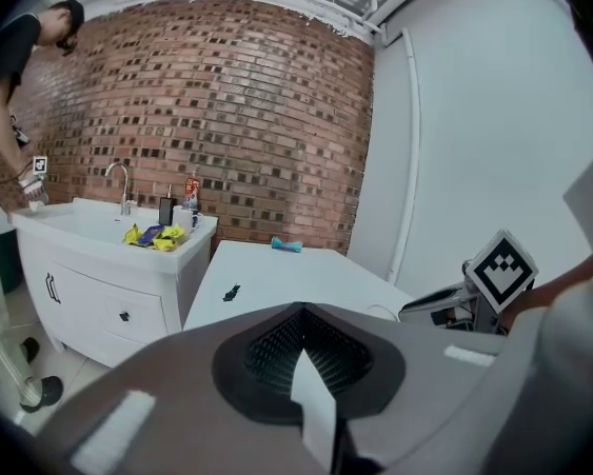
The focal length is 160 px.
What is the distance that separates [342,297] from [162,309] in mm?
514

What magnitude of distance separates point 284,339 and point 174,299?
0.455 m

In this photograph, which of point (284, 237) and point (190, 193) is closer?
point (190, 193)

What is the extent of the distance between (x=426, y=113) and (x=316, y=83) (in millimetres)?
663

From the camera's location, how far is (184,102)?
1.875ft

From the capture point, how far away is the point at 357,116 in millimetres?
847

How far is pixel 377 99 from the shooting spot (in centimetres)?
79.7

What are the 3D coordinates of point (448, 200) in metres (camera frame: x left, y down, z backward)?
(-0.601, -0.135, -0.469)

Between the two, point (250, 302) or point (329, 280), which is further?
point (329, 280)

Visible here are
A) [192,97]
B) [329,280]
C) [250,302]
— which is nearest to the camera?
[250,302]

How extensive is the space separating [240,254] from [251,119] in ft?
2.299

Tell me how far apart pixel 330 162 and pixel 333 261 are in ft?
1.946

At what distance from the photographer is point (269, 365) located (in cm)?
7.2

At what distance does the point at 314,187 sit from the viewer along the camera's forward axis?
2.936 ft

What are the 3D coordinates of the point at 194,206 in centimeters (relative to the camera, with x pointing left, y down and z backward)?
(48.1, -13.7, -66.6)

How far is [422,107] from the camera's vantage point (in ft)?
1.676

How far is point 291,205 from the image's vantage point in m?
0.884

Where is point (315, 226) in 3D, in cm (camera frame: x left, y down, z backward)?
(-11.6, -6.4, -96.0)

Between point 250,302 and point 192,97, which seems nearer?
point 250,302

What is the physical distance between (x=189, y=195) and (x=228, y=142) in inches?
13.16

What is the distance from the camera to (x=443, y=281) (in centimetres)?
47.2

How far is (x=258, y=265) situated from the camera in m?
0.509

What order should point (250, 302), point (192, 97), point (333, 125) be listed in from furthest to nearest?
point (333, 125)
point (192, 97)
point (250, 302)
